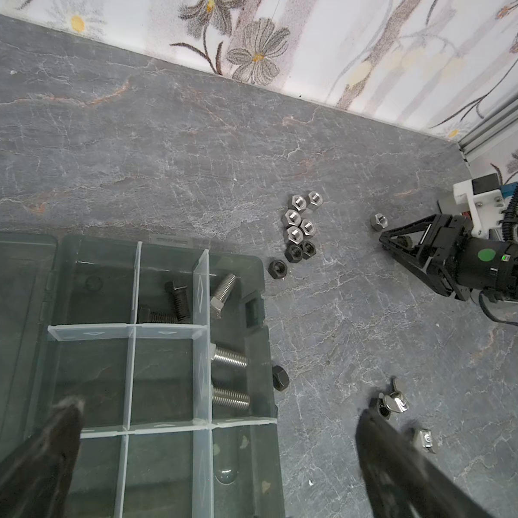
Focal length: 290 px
[request] If the small black hex nut at (276, 268) were packed so it is in the same image column as the black bolt at (178, 292), would that mean pushing it left?
[reply] yes
[request] If someone blew on the black bolt at (178, 292) from the side facing away from the middle of the photo, which way would it drift in the image, right or left?
[reply] right
